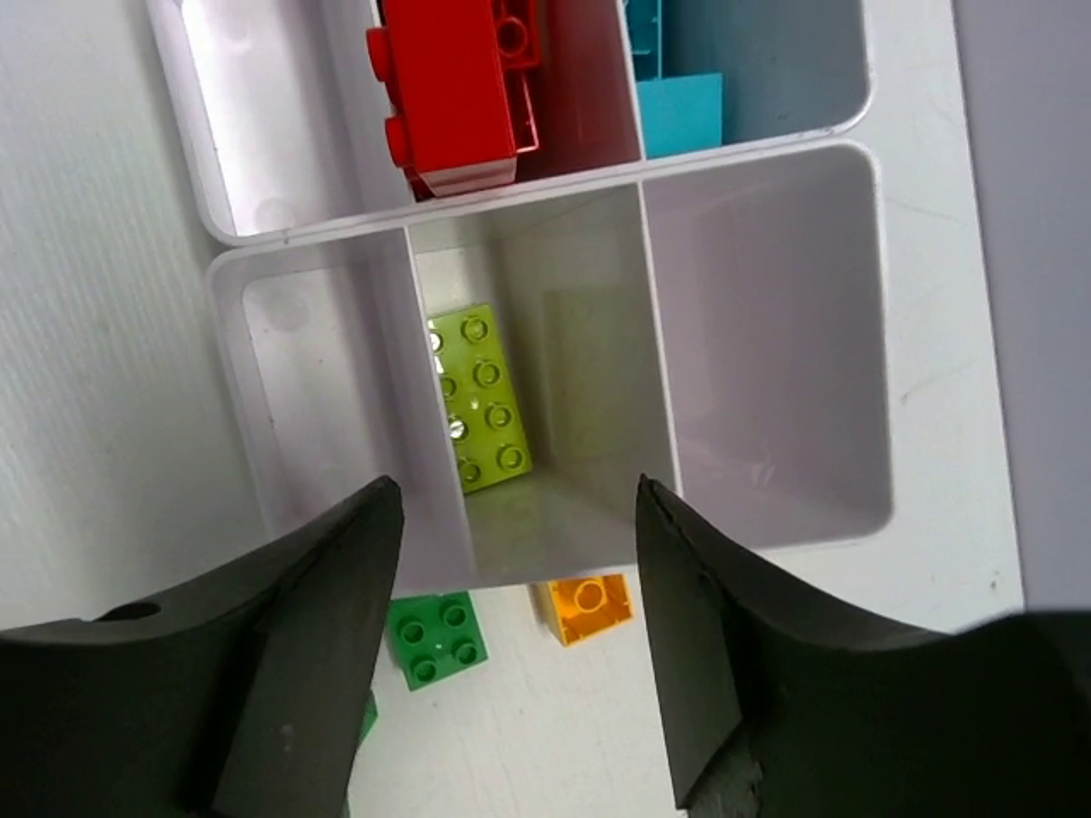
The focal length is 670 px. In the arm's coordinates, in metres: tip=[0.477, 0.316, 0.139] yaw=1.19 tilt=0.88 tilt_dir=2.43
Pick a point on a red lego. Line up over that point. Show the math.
Red lego: pixel (452, 60)
Where the gripper would land: (426, 446)
Offset right in the image ~ -0.019 m (measured in the arm's xy plane; from this camera angle, the point appears right of the landing spot)
Offset up in the image ~ 0.083 m
Image right, in the arm's axes = (cos(yaw), sin(yaw)) = (cos(1.19), sin(1.19)) = (0.372, 0.928)
Image up, in the arm's axes = (-sin(yaw), cos(yaw)) = (-0.928, 0.372)
Move = offset right * image right + offset up * image up = -0.019 * (0.372, 0.928) + 0.083 * (-0.928, 0.372) = (-0.084, 0.013) m
New position = tip + move = (0.477, 0.316) + (-0.084, 0.013) = (0.393, 0.329) m
Length of the move = sqrt((-0.084)**2 + 0.013**2) = 0.085 m
Lined up to begin with (within 0.02 m)? 0.085 >= 0.02, so no
